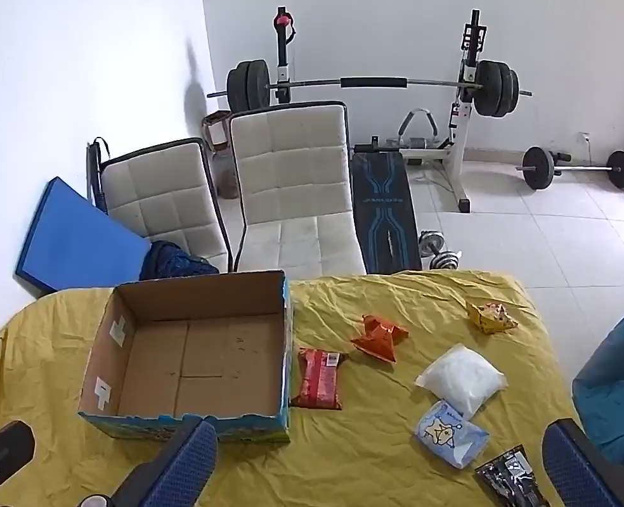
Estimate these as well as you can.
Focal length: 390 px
the spot at pixel (x=296, y=92) z distance from camera: 202.6 cm.
the spot at pixel (x=507, y=338) z distance from camera: 58.8 cm.
the spot at pixel (x=579, y=475) z distance from camera: 7.2 cm.
the spot at pixel (x=423, y=496) z distance from camera: 43.0 cm.
the spot at pixel (x=306, y=184) z distance from camera: 130.7 cm.
the spot at pixel (x=269, y=480) z distance from camera: 46.9 cm.
